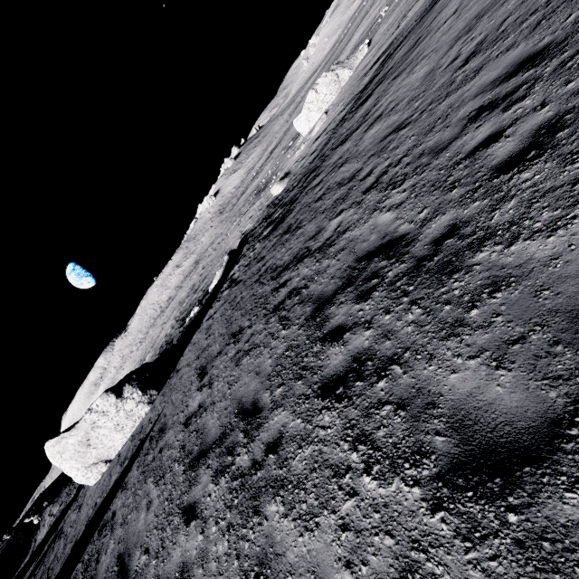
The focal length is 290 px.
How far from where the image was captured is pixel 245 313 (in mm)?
10320

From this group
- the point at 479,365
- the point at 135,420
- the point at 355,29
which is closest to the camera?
the point at 479,365

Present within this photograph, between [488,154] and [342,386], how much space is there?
14.3 feet

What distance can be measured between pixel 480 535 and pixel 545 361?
1403 millimetres

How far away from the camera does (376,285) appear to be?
4.98 m

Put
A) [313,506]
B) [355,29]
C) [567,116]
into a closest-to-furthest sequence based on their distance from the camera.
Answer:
1. [313,506]
2. [567,116]
3. [355,29]

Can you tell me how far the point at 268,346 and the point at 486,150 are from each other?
568 cm

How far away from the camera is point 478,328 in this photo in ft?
9.87

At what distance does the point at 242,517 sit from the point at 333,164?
13.1m

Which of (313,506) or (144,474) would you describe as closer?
(313,506)

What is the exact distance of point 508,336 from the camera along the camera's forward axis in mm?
2715

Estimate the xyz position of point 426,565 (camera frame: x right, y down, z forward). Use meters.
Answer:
(1.03, 2.07, 2.17)

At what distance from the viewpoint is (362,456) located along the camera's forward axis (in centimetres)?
315

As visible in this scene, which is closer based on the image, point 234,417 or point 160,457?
point 234,417

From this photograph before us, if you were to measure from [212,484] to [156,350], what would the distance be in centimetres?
3834

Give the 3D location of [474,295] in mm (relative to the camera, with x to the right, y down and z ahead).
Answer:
(2108, 67, 3299)

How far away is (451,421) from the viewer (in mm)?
2646

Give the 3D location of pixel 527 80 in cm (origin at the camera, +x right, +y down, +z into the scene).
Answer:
(407, -356, 495)

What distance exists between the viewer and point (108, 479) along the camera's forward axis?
38.0ft

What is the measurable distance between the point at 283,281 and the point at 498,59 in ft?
23.7

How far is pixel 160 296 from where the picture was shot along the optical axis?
3049 inches

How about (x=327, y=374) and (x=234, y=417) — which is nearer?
(x=327, y=374)

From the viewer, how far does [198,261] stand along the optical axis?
57.6 meters
